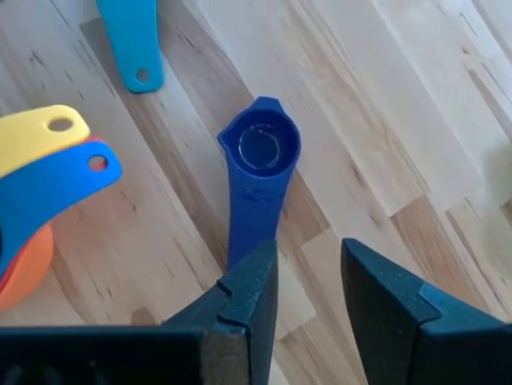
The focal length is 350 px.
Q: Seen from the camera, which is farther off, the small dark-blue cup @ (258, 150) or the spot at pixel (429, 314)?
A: small dark-blue cup @ (258, 150)
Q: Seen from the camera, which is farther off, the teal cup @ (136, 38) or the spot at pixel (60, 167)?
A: teal cup @ (136, 38)
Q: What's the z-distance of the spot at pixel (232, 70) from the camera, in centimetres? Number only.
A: 27.6
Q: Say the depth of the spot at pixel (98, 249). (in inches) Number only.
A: 9.9
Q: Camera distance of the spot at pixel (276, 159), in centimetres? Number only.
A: 26.1
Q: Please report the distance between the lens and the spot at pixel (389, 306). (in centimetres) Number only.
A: 6.8
